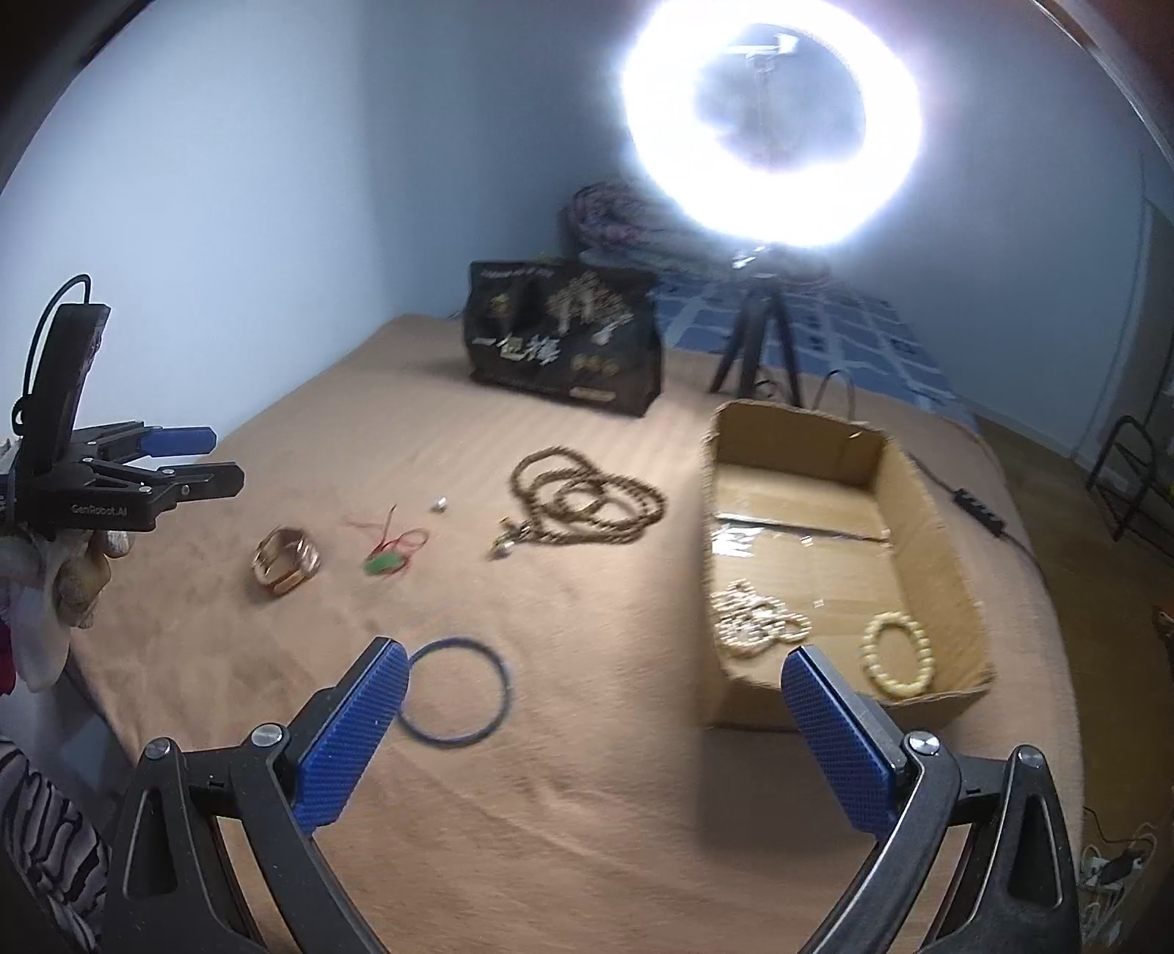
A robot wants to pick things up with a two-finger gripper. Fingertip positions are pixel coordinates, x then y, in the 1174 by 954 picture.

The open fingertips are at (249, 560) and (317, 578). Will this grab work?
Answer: Yes

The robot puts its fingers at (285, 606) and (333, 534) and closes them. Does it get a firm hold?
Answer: No

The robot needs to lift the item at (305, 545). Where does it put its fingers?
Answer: [[249, 589], [321, 536]]

